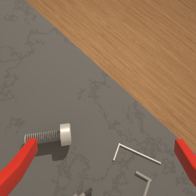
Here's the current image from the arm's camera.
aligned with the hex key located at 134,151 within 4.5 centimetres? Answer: No.
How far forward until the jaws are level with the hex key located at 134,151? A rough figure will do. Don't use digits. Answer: Twelve centimetres.
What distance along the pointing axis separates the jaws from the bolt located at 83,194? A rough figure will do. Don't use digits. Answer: Seven centimetres.
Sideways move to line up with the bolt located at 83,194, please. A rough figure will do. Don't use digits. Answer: Three centimetres to the left.
